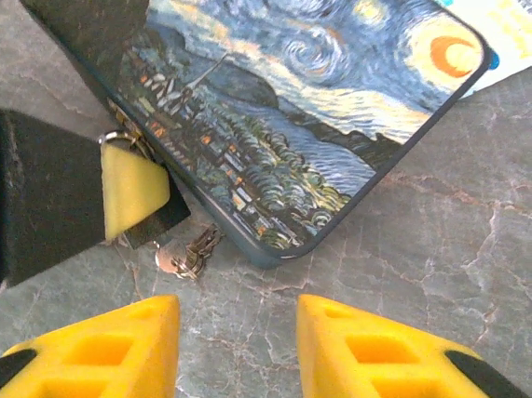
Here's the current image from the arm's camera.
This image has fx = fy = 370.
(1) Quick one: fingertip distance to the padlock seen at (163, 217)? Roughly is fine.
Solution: 82 millimetres
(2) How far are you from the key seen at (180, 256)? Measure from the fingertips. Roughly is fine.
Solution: 108 millimetres
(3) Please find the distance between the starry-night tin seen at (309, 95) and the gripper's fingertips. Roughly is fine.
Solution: 83 millimetres
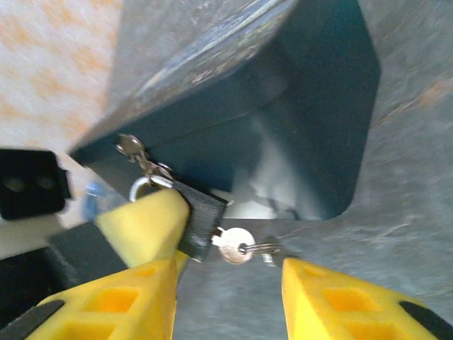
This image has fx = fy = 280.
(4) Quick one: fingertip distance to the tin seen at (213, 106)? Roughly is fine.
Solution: 56 millimetres
